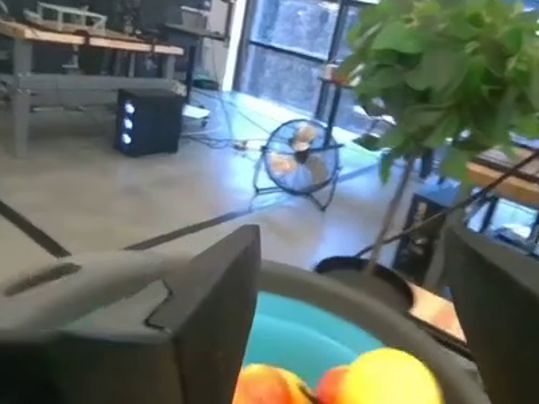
Q: To shrink the gap between the potted plant and the orange toy fruit located at (331, 382), which way in the picture should the potted plant be slid, left or right?
Options: right | left
A: left
Q: Which is nearer to bumping into the top border of the picture: the orange toy fruit located at (331, 382) or the potted plant?
Options: the orange toy fruit | the potted plant
A: the potted plant
Q: Rotate the picture 270 degrees clockwise. Does the orange toy fruit located at (331, 382) end up above or below the potted plant?
Options: below | above
A: below
Q: Is `depth(the potted plant) - depth(the orange toy fruit located at (331, 382))` positive or negative?
Options: positive | negative
A: positive
Q: Is the yellow plastic lemon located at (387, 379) less or more of a hazard to an arm working on the right side of the view than to one on the left?
Options: less | more
A: more
Q: Suppose we store range-from-camera for the potted plant and the orange toy fruit located at (331, 382). Which gets the maximum of the two ranges, the orange toy fruit located at (331, 382) or the potted plant?
Options: the orange toy fruit | the potted plant
A: the potted plant
